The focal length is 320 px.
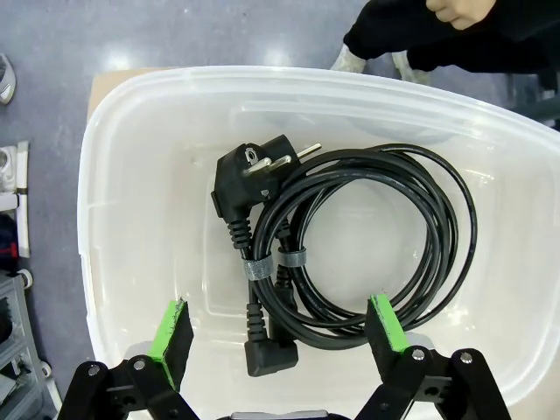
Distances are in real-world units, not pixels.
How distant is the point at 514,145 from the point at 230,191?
8.04 inches

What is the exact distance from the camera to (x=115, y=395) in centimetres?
8.3

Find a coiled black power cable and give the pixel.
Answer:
(241, 179)

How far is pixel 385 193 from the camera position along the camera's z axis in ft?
0.815

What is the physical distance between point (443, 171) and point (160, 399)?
25.6 centimetres

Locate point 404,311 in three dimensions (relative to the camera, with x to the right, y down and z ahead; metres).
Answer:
(0.099, 0.076, 0.231)

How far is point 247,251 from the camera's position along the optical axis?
7.99 inches

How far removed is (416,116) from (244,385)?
274 mm

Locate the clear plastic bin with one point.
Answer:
(150,220)

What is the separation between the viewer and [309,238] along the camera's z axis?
250mm

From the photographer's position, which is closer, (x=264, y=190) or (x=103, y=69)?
(x=264, y=190)

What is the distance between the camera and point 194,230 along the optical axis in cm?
24.1

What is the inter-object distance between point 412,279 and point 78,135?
129.3 cm

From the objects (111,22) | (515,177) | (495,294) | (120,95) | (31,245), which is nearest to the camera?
(120,95)

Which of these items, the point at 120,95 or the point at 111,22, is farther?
the point at 111,22

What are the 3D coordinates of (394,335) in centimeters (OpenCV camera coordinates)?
(4.2, 4.4, 10.6)

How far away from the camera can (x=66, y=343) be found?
1.173 metres

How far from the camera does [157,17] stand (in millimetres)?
1025

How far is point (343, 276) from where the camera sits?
25.6 centimetres
